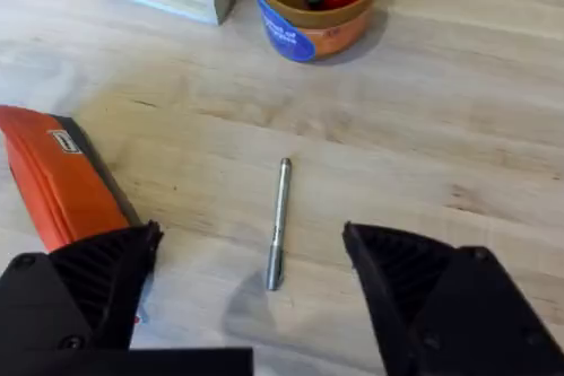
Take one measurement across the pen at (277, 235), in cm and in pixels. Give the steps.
Real span ≈ 14.1 cm
Endpoints: (273, 290), (284, 159)
Span in pixels = √((284 - 273)² + (290 - 159)²) = 131 px
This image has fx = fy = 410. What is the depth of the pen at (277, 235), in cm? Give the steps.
Distance = focal length × real span / span in pixels = 410 × 14.1 / 131 = 44.1 cm
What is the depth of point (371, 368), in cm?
39.3
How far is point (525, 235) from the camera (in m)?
0.414
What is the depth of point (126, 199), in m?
0.459
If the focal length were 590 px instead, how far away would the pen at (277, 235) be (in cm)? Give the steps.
Distance = focal length × real span / span in pixels = 590 × 14.1 / 131 = 63.5 cm
